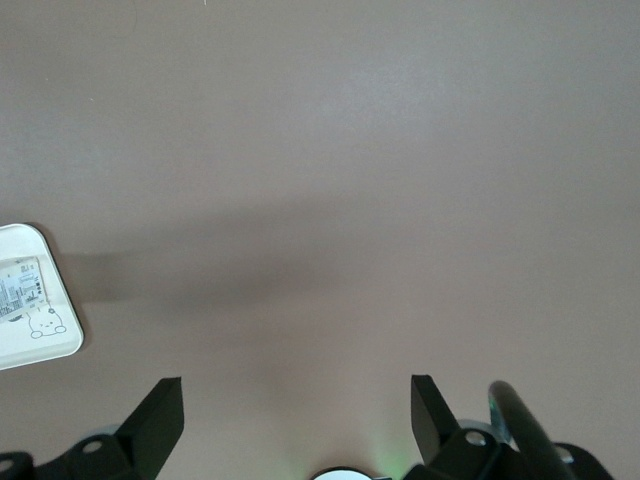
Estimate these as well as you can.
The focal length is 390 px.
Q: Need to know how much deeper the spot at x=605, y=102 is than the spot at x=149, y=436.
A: approx. 15.7 inches
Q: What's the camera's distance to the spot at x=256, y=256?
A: approx. 22.8 inches
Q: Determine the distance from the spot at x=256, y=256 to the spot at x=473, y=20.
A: approx. 17.1 inches
